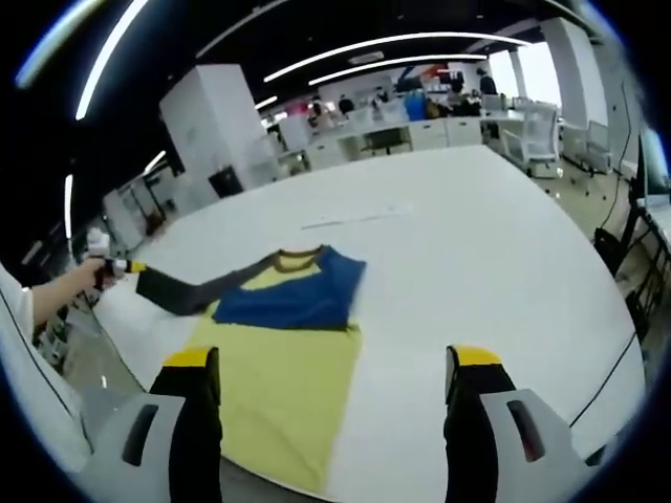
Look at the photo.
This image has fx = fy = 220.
the table @ (494,252) camera distance	0.329 metres
the thin pale strip @ (350,220) vs the garment @ (283,363) nearer	The garment
3D dist the table @ (494,252) to the thin pale strip @ (350,220)	0.365 metres
sensor-to-pixel (419,357) distance	0.243 metres
more distant: pixel (511,321) or pixel (449,264)	Pixel (449,264)
pixel (466,281) depth value	0.308 metres
d_depth(pixel (369,321), pixel (442,370))	0.101 metres
